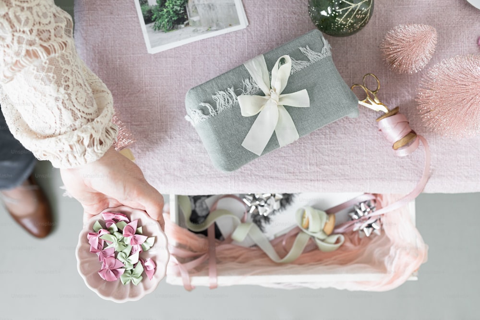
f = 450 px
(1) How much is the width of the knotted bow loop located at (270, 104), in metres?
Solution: 0.09 metres
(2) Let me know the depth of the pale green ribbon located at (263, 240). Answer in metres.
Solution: 0.69 metres
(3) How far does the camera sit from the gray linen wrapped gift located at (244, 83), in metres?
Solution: 0.56 metres
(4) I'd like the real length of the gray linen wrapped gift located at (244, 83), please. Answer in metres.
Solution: 0.19 metres
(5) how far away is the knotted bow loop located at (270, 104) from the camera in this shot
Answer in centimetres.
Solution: 55 centimetres
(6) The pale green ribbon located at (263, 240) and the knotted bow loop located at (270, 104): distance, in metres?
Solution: 0.24 metres
